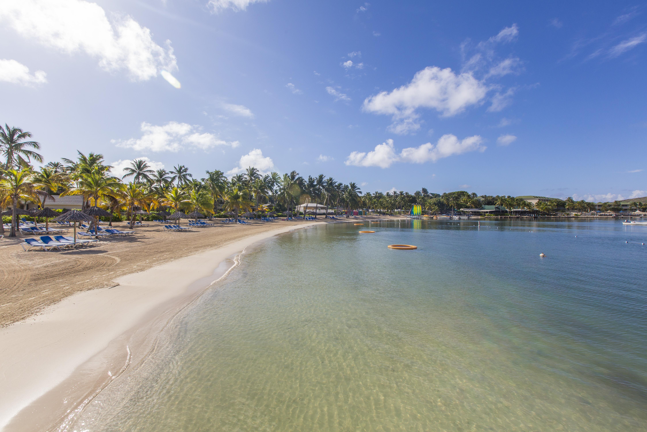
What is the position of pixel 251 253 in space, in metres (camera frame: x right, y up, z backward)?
(-5.43, -2.80, -19.70)

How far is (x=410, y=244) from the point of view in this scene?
26.8 metres

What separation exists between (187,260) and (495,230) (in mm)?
51269

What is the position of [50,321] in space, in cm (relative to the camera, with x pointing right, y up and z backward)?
(-695, -268, -664)

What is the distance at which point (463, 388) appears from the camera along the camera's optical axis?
16.7 ft

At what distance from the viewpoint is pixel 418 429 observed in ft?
13.6

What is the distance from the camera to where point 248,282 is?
11930mm

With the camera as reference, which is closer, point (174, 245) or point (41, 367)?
point (41, 367)

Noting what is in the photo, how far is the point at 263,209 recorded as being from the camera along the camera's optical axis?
238 feet

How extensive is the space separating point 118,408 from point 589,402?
8.28 m

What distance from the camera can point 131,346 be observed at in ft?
20.2

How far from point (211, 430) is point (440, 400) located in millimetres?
3917

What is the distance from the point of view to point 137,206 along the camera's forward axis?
1954 inches

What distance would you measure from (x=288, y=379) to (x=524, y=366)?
5267 millimetres

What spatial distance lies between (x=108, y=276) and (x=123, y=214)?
44011mm

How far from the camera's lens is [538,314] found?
29.4ft

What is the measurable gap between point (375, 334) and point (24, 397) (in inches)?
276

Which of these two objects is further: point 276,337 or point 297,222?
point 297,222

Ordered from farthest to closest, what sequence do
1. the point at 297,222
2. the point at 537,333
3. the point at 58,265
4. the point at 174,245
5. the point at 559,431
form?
the point at 297,222, the point at 174,245, the point at 58,265, the point at 537,333, the point at 559,431

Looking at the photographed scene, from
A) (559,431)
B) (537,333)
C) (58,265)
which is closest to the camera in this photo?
(559,431)

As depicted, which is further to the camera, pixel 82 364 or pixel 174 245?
pixel 174 245

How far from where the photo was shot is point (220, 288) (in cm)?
1099

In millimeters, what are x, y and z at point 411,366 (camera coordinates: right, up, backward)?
(1932, -3300, -5750)
